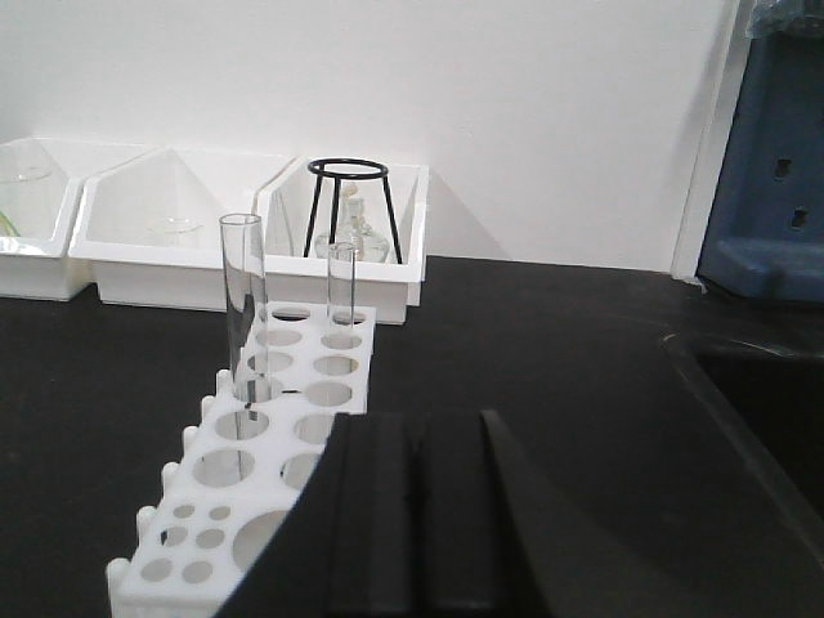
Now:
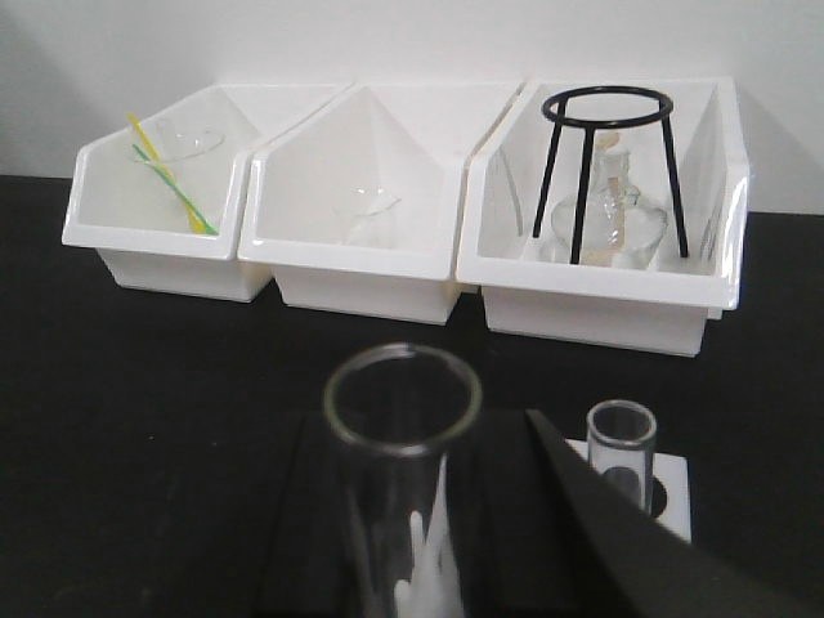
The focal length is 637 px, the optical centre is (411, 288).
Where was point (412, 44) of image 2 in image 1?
[211, 121]
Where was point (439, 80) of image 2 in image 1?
[232, 149]
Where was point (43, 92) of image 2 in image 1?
out of view
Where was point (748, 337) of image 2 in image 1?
[436, 315]
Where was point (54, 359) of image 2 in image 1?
out of view
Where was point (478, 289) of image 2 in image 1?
hidden
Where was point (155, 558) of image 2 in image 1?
[18, 438]
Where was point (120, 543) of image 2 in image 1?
out of view
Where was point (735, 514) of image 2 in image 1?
[418, 389]
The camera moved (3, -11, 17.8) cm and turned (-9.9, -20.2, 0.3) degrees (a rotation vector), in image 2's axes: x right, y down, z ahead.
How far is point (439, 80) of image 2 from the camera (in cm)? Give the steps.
Same point in image 1: (232, 149)
Lens distortion: small
Without the rotation = (232, 149) rotated by (9.9, 20.2, -0.3) degrees = (457, 35)
Shift in y = 35 - 80 = -45 px
Pixels from centre = 35 - 288 = -253 px
Depth = (focal length · move down - pixels from centre · move ahead) / shift = (637 · (-11) - (-253) · 17.8) / (-45) = (-7007 - (-4503.4)) / (-45) = -2503.6 / (-45) = 55.6 cm
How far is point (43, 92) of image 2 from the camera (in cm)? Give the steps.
Same point in image 1: out of view, so can't triangulate
Depth ≈ 72.9 cm
